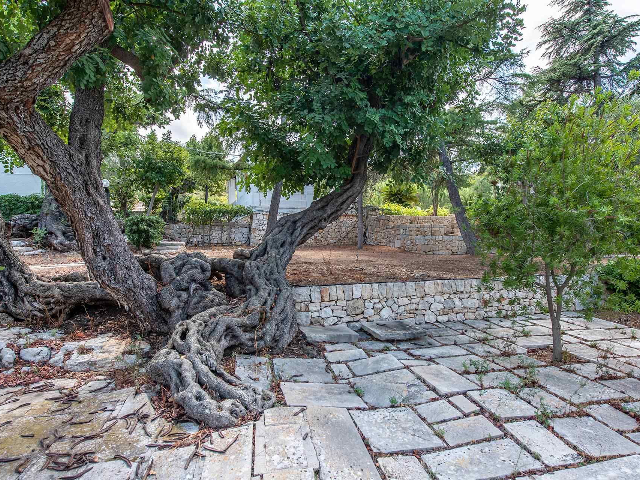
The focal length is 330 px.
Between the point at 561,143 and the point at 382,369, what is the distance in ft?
8.77

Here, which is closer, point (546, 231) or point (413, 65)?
point (546, 231)

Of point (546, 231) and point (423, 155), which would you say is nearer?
point (546, 231)

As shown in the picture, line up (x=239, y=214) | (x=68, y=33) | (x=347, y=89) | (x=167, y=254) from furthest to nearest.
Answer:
(x=239, y=214) > (x=167, y=254) > (x=347, y=89) > (x=68, y=33)

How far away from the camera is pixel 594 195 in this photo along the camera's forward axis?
9.20ft

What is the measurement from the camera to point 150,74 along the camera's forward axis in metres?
3.54

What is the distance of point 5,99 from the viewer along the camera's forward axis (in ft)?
8.92

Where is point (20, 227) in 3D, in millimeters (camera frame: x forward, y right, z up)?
(9882, -8975, 388)

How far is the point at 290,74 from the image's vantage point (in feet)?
16.8

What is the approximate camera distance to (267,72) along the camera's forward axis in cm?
518

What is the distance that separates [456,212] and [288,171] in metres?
6.52

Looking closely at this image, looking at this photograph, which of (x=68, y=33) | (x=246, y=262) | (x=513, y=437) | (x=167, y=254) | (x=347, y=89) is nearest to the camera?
(x=513, y=437)

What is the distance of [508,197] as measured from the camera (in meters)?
3.32

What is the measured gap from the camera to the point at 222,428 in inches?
82.3

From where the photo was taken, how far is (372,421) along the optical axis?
2.25 m

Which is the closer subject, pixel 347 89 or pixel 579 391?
pixel 579 391

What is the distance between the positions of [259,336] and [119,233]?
6.64 feet

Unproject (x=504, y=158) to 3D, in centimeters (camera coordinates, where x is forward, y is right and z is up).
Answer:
(473, 271, 119)

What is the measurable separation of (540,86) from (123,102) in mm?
10795

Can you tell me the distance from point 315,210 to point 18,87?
11.6 ft

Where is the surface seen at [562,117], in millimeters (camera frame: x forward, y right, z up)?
(3410, 2580, 1295)

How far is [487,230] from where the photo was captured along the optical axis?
344 cm

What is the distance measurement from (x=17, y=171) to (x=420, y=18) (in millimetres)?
17988
